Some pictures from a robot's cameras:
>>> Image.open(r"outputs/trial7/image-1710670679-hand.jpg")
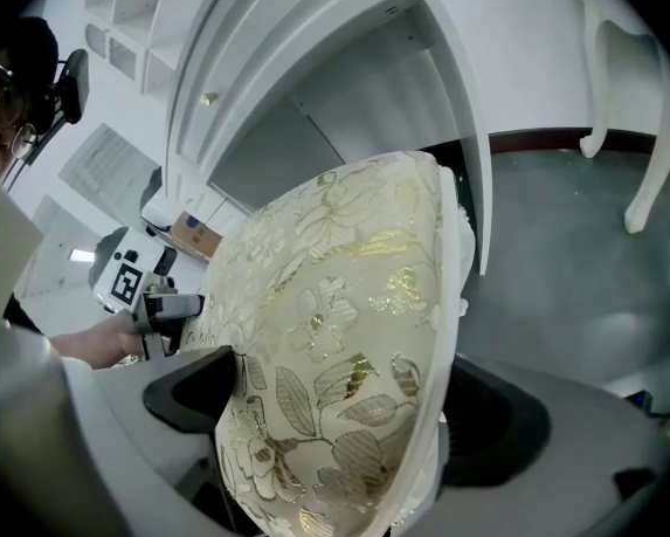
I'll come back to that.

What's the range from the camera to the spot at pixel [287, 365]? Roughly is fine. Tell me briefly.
Close to 9 cm.

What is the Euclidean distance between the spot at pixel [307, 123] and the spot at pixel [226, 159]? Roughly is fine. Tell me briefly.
Best guess: 50 cm.

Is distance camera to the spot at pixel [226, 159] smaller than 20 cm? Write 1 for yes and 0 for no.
0

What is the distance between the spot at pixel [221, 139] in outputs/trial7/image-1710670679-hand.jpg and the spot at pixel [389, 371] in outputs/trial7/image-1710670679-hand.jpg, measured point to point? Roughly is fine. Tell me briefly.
Roughly 55 cm.

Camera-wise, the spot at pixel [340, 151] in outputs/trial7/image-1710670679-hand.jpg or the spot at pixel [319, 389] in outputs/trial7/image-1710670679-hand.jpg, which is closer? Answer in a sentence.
The spot at pixel [319, 389] in outputs/trial7/image-1710670679-hand.jpg is closest.

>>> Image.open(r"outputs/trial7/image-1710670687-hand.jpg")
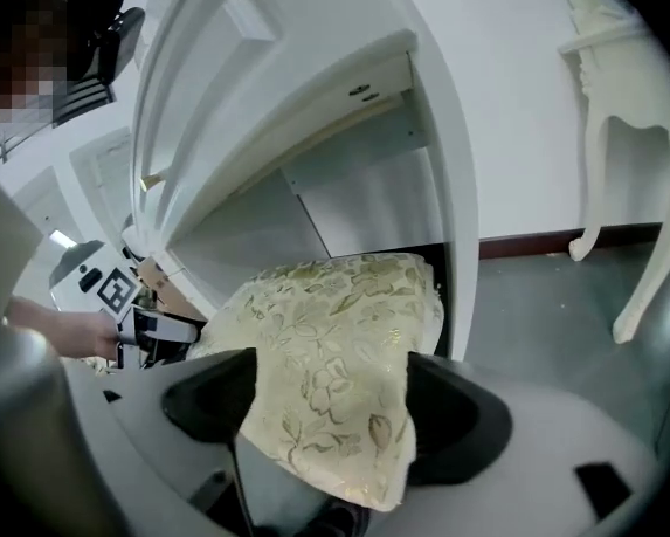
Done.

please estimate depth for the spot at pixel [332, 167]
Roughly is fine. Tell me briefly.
Somewhere near 64 cm.

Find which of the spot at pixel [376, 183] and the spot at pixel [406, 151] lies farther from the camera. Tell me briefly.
The spot at pixel [376, 183], by depth.

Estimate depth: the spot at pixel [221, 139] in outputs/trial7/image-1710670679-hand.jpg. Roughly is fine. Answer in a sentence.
The spot at pixel [221, 139] in outputs/trial7/image-1710670679-hand.jpg sits about 34 cm away.

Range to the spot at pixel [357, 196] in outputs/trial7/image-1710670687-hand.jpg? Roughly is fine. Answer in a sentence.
The spot at pixel [357, 196] in outputs/trial7/image-1710670687-hand.jpg sits about 69 cm away.

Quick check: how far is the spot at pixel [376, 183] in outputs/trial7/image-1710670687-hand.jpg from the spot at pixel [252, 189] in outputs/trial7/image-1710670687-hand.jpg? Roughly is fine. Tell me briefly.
~48 cm

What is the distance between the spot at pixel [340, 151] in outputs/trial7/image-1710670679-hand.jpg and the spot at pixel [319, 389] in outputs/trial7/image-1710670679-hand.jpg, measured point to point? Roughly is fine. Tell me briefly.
Roughly 109 cm.

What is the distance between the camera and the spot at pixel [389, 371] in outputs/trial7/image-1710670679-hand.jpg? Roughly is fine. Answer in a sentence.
It's 7 cm away.

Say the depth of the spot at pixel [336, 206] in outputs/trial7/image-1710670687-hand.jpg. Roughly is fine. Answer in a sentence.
Its depth is about 77 cm.

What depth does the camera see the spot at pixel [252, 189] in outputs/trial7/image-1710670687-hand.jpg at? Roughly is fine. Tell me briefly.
Somewhere near 62 cm.

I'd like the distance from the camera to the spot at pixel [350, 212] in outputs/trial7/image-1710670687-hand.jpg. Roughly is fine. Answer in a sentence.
Its depth is about 76 cm.

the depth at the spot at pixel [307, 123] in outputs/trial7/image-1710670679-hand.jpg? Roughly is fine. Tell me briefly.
Approximately 72 cm.

